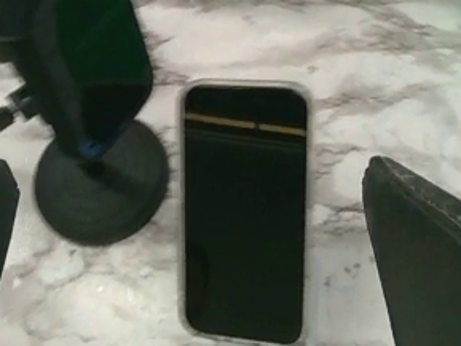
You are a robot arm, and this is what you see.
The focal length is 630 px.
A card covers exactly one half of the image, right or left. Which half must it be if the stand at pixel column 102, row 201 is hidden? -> Left.
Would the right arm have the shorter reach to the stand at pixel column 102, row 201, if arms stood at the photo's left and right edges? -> No.
